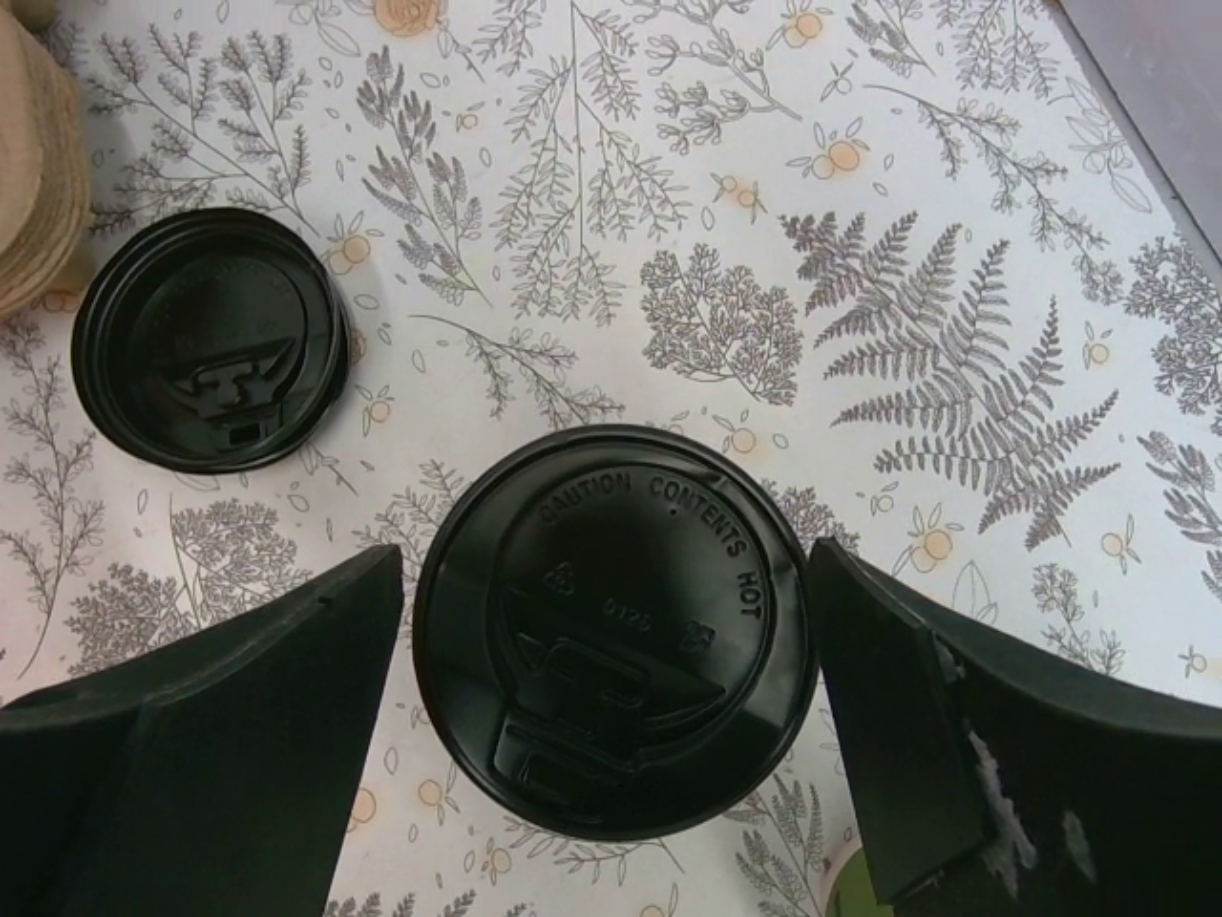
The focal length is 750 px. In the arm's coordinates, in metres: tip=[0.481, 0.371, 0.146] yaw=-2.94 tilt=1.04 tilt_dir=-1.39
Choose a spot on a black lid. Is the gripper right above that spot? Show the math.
Black lid: at (617, 663)
Where the gripper would land: (603, 564)
Gap right in the image ≈ 0.003 m
Gap up in the image ≈ -0.021 m
Image right, in the arm's axes = (cos(yaw), sin(yaw)) = (cos(-2.94), sin(-2.94)) = (-0.980, -0.200)
Image up, in the arm's axes = (-sin(yaw), cos(yaw)) = (0.200, -0.980)
Move = gap right × image right + gap up × image up = 0.003 × (-0.980, -0.200) + (-0.021) × (0.200, -0.980) = (-0.007, 0.020) m
New position = tip + move = (0.481, 0.371) + (-0.007, 0.020) = (0.474, 0.391) m
Length of the move = √((-0.007)² + 0.020²) = 0.021 m
Lined up (within 0.02 m)? 0.021 ≥ 0.02, so no
